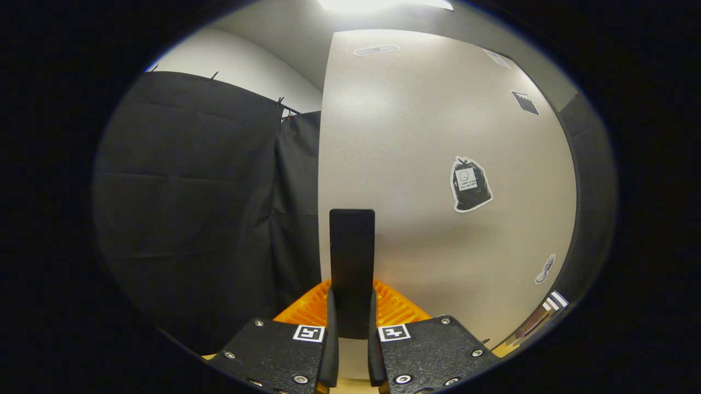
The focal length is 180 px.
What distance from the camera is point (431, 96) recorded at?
148 mm

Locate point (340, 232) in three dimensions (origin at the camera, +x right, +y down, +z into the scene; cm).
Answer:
(-0.7, 2.5, 12.1)

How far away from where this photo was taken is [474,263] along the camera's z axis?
0.130 metres

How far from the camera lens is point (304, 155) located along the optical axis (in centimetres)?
105.7

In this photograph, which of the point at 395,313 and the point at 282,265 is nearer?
the point at 395,313

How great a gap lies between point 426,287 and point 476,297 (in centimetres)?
6.7

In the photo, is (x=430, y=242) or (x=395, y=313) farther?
(x=430, y=242)

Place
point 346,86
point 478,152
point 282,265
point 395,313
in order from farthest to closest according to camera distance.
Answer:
point 282,265 > point 346,86 > point 478,152 > point 395,313

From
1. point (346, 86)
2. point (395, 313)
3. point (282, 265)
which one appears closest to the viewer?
point (395, 313)

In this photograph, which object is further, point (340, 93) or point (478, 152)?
point (340, 93)

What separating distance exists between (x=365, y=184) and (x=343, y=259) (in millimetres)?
85

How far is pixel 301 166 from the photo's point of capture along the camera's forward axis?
103.9cm

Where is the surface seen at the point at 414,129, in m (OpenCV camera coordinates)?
(0.063, -0.082, 0.154)

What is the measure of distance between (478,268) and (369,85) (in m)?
0.267

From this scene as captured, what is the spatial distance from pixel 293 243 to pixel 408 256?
85.0cm

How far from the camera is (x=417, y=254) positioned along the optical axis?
14.8 cm

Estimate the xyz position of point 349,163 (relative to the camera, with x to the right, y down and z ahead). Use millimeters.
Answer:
(-2, -44, 176)

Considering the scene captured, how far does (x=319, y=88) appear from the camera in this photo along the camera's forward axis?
212.8cm

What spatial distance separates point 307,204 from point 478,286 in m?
0.937

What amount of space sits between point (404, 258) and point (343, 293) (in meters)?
0.069

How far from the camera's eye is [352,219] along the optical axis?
121mm

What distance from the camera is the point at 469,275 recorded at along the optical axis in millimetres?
131

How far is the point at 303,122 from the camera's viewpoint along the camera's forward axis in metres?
1.117
